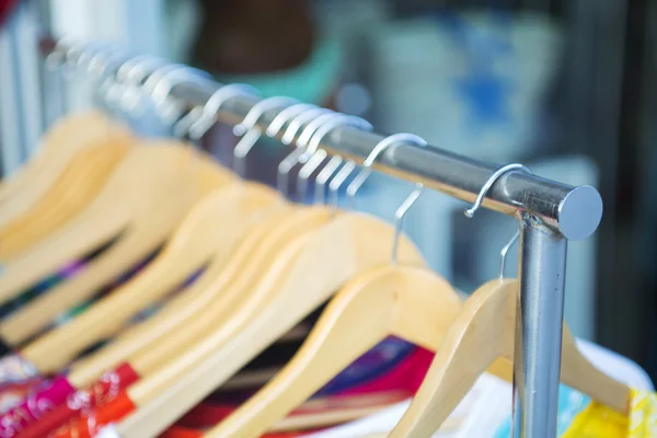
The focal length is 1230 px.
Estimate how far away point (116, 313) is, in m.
1.071
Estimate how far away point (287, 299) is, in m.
0.959
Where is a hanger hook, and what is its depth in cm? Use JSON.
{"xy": [279, 126], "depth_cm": 101.4}
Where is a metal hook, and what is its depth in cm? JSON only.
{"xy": [318, 139], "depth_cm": 96.1}
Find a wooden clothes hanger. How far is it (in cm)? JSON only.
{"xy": [205, 290], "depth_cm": 103.7}
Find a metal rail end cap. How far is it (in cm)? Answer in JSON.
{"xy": [580, 212], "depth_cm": 77.8}
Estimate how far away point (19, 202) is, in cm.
130.6
